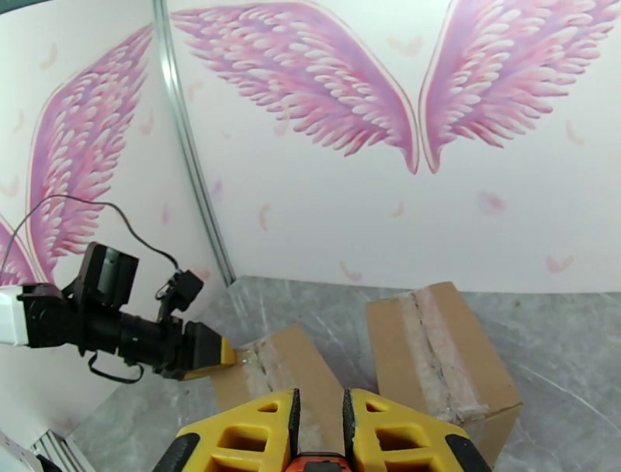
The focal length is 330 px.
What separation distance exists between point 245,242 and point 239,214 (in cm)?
8.3

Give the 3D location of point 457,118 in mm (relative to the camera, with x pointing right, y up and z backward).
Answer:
(254, 218, -537)

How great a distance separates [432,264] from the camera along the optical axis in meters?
0.679

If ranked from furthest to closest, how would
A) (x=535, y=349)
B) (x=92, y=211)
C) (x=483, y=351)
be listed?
(x=92, y=211), (x=535, y=349), (x=483, y=351)

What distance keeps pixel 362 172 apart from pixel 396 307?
0.341 meters

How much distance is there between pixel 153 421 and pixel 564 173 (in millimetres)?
894

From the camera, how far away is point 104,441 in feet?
1.337

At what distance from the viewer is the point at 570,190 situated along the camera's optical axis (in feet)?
1.561

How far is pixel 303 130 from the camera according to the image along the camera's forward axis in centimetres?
69.1

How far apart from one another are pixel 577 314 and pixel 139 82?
1163mm

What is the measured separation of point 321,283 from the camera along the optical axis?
83.0 centimetres

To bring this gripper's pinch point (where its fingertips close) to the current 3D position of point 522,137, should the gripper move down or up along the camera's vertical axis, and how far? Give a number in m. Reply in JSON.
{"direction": "up", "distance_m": 0.230}

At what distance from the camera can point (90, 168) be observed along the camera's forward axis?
599mm

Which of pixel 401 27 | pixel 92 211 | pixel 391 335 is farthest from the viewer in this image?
pixel 92 211

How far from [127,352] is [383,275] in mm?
573

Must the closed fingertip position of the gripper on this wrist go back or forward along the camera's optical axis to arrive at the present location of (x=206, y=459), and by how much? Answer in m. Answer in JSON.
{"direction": "back", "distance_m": 0.038}

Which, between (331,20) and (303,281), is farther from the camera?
(303,281)

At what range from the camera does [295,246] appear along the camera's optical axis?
32.70 inches

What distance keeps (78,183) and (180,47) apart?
18.28 inches

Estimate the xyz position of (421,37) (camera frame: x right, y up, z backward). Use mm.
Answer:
(189, 368, -498)

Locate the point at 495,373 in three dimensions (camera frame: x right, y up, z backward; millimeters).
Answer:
(174, -135, -267)

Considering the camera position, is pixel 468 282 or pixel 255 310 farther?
pixel 255 310

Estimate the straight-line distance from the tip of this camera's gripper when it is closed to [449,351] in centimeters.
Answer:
27.5

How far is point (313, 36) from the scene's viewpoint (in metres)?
0.587

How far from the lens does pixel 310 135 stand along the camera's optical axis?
27.13 inches

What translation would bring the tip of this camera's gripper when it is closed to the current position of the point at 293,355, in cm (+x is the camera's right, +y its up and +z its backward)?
(-3.3, -9.0, -27.6)

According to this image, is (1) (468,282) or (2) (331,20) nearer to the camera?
(2) (331,20)
